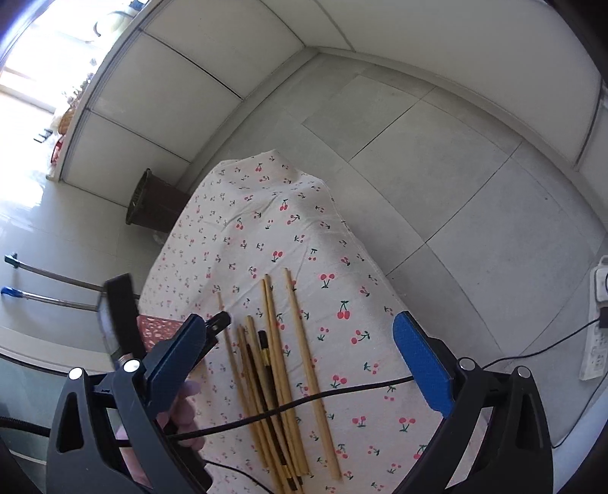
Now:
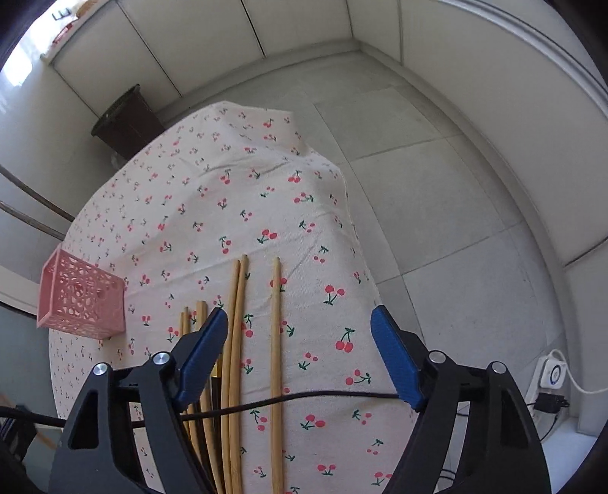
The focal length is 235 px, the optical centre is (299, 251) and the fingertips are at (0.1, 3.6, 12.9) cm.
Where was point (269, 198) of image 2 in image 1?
[271, 228]
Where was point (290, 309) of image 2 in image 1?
[302, 300]
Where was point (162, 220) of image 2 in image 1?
[207, 271]
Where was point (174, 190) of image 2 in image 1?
[208, 247]
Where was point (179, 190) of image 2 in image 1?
[212, 246]
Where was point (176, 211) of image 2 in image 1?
[215, 261]
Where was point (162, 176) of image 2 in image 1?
[197, 240]
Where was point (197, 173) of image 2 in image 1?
[219, 229]
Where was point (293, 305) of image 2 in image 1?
[304, 297]
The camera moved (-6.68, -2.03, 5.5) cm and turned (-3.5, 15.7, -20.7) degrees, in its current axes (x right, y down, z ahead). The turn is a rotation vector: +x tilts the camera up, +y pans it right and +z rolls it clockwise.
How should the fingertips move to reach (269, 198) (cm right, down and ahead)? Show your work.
Same point in image 1: (271, 228)
Lens distortion: small
Without the rotation = (271, 228) rotated by (3.5, -15.7, 20.7) degrees = (216, 190)
Shift in x = 216 - 269 = -53 px
Pixels from centre = 216 - 299 = -83 px
Depth = (focal length * move right - pixels from centre * move ahead) / shift = (235 * (-6.68) - (-83) * 5.5) / (-53) = (-1569.8 - (-456.5)) / (-53) = -1113.3 / (-53) = 21.0 cm
Right of the camera = (x - centre x) * depth / focal length = (269 - 299) * 21.0 / 235 = -2.7 cm
Down from the camera = (y - centre y) * depth / focal length = (198 - 251) * 21.0 / 235 = -4.7 cm
From the fingertips = (right, down, depth) - fingertips = (-2.7, -4.7, 21.0) - (0.1, 3.6, 12.9) = (-2.8, -8.3, 8.1) cm
Would closing now pinch that exact spot? no
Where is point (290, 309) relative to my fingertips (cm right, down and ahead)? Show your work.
Same point in image 1: (302, 300)
Lens distortion: small
Without the rotation = (302, 300) rotated by (3.5, -15.7, 20.7) degrees = (222, 273)
Shift in x = 222 - 290 = -68 px
Pixels from centre = 222 - 299 = -77 px
Depth = (focal length * move right - pixels from centre * move ahead) / shift = (235 * (-6.68) - (-77) * 5.5) / (-68) = (-1569.8 - (-423.5)) / (-68) = -1146.3 / (-68) = 16.9 cm
Right of the camera = (x - centre x) * depth / focal length = (290 - 299) * 16.9 / 235 = -0.6 cm
Down from the camera = (y - centre y) * depth / focal length = (309 - 251) * 16.9 / 235 = 4.2 cm
From the fingertips = (right, down, depth) - fingertips = (-0.6, 4.2, 16.9) - (0.1, 3.6, 12.9) = (-0.7, 0.6, 4.0) cm
Would closing now pinch that exact spot? no
